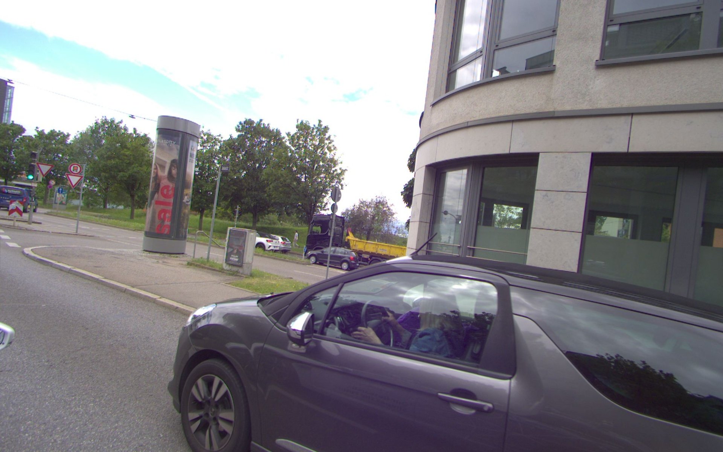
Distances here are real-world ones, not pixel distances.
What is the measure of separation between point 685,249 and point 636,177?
2508 millimetres

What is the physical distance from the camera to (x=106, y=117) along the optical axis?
55327 mm

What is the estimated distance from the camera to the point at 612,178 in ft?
22.0

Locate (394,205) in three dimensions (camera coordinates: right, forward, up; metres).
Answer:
(3.43, 40.31, 3.22)

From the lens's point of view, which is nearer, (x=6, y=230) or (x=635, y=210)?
(x=635, y=210)

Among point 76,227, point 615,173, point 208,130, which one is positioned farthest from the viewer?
point 208,130

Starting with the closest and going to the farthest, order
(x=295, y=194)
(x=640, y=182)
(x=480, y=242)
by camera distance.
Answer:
1. (x=480, y=242)
2. (x=640, y=182)
3. (x=295, y=194)

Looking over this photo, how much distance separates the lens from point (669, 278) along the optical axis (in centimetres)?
444

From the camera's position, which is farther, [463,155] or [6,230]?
[6,230]

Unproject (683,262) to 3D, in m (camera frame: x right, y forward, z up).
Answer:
(3.77, 4.37, -0.30)

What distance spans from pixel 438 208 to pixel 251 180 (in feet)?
117

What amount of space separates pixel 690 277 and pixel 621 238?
0.79 meters

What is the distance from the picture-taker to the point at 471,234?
5.86 meters

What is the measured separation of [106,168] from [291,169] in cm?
2220

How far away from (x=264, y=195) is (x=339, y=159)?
11.2 meters

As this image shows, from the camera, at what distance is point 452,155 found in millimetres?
6099

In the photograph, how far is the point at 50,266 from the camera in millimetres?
8204

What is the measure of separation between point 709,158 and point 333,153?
32.0 metres

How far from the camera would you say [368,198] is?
42169 mm

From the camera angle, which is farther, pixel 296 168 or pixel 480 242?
pixel 296 168

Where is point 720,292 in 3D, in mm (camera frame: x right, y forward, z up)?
(4073, 4240, -620)

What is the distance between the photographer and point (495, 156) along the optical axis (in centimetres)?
562

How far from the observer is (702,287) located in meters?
4.31
